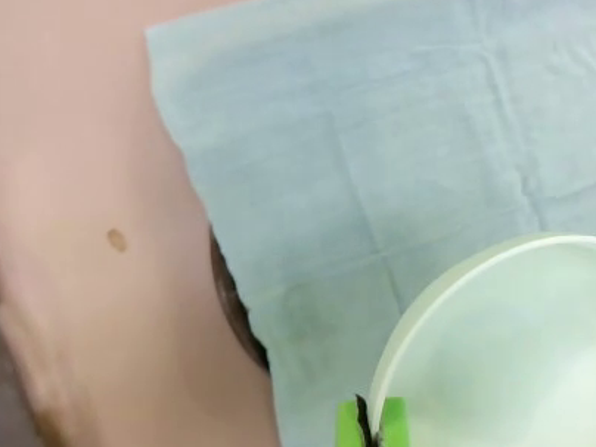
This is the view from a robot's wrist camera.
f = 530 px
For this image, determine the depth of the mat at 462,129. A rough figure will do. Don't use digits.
Thirty-three centimetres.

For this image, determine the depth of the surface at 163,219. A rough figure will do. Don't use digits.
Thirty-three centimetres.

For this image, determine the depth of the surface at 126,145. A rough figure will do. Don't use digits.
Thirty-two centimetres.

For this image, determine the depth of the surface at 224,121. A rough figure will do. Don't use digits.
Thirty-one centimetres.

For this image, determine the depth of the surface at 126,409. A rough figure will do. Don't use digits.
Thirty-three centimetres.

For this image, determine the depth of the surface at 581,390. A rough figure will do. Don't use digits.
Sixteen centimetres.

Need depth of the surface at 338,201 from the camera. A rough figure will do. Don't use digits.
Thirty-two centimetres.

